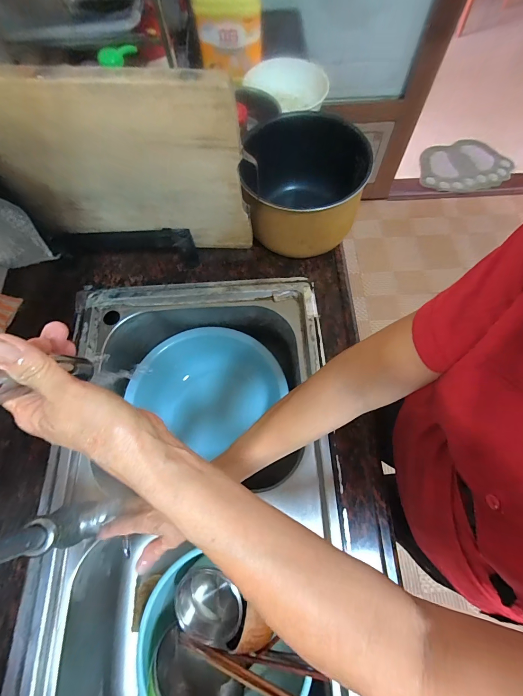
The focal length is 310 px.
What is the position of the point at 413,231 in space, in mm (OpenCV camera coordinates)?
(831, -624, 1661)

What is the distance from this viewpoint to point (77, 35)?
22.51 inches

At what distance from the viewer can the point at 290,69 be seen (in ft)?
2.420

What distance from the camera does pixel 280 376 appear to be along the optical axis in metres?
0.642

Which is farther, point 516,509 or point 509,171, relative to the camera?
point 509,171

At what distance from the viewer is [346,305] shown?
59.4 centimetres

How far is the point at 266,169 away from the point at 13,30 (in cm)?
47.0

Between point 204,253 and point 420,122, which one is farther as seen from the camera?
point 420,122

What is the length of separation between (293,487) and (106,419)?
359mm

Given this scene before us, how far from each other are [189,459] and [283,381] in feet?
1.406

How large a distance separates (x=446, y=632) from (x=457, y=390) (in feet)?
0.553

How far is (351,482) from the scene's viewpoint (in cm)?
47.3

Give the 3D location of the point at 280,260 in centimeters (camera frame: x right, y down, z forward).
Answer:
(4.1, -17.2, 62.7)

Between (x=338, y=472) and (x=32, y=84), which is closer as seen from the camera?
(x=32, y=84)

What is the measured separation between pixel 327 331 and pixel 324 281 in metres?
0.113

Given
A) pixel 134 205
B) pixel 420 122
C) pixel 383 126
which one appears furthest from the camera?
pixel 420 122

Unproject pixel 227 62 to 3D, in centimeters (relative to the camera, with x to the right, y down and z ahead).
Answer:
(-8.0, -70.3, 79.3)

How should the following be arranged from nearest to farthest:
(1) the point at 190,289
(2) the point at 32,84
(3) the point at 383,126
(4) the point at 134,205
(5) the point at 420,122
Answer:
1. (2) the point at 32,84
2. (4) the point at 134,205
3. (1) the point at 190,289
4. (3) the point at 383,126
5. (5) the point at 420,122

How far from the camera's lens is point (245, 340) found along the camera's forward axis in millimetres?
656

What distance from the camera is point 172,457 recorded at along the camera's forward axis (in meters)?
0.205

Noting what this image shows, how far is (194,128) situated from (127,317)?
361mm

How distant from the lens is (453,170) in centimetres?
193.7

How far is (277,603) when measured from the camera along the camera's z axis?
183mm
